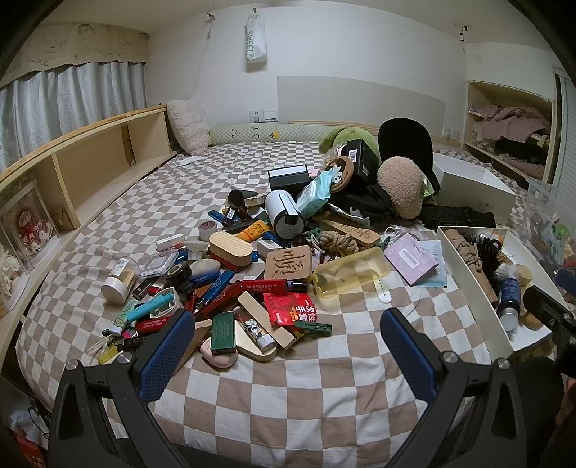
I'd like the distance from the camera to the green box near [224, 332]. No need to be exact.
25 cm.

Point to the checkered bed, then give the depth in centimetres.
[306, 396], 20 cm

